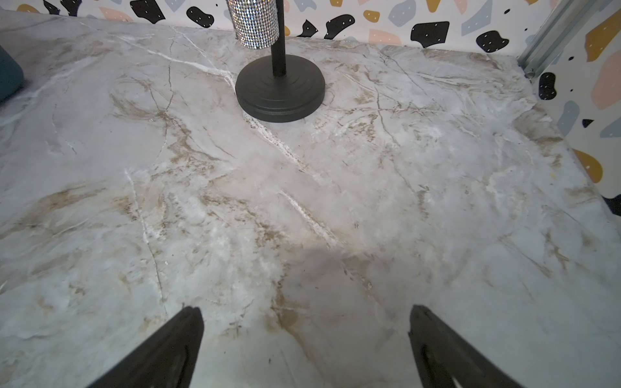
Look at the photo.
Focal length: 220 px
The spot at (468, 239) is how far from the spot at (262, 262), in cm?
17.4cm
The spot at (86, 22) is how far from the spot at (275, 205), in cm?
49.0cm
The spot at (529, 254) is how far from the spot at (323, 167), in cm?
18.5cm
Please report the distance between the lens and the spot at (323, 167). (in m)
0.222m
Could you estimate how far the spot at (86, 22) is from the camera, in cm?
37.8cm
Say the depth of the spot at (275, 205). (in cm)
19.9cm
